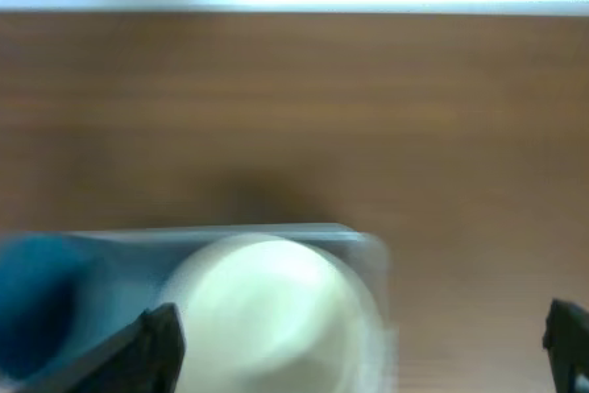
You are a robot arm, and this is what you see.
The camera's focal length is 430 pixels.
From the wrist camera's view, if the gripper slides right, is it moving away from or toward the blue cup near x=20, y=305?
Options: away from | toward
away from
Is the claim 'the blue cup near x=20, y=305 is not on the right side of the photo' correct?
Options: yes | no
yes
